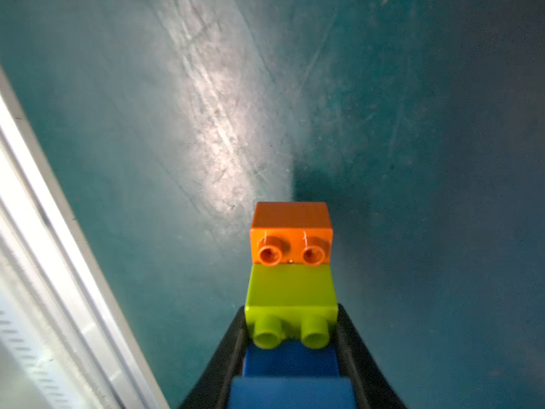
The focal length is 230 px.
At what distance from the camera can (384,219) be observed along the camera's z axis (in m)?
0.128

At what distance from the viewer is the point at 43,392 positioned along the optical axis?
0.219m

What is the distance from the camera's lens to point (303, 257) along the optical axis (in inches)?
3.39

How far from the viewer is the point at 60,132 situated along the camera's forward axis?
0.136 metres

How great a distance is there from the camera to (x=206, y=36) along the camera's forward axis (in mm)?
106

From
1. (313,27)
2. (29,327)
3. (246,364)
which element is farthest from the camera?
(29,327)

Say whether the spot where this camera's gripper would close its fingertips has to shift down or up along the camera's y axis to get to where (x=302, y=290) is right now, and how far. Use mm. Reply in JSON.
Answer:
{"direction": "up", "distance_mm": 21}

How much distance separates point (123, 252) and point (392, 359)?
210 mm

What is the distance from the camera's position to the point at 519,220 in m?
0.117

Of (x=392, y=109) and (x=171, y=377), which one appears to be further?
(x=171, y=377)

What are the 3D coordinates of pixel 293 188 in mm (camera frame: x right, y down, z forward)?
(12, -9, 129)

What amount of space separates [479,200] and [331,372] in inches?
4.45

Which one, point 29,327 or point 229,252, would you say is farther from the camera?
point 29,327

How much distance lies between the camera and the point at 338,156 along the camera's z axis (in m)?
0.118

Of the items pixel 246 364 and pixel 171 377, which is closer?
pixel 246 364

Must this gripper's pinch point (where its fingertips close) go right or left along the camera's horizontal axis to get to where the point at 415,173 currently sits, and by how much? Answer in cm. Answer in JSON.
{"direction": "right", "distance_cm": 6.5}

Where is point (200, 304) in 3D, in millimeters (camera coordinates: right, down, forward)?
(-53, 69, 175)

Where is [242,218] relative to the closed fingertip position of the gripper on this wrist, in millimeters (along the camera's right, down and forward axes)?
(-28, -41, 46)

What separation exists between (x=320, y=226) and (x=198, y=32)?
99mm

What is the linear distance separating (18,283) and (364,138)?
270 mm

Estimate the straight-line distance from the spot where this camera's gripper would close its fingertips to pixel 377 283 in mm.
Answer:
77

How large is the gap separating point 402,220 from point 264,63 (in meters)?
0.106

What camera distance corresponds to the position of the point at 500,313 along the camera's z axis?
141 mm

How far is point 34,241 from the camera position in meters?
0.172

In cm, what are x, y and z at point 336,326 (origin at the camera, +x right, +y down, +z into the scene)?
(2.2, 3.9, 7.8)

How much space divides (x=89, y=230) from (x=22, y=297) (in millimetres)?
96

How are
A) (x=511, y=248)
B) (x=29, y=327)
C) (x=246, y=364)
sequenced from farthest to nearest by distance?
(x=29, y=327)
(x=511, y=248)
(x=246, y=364)
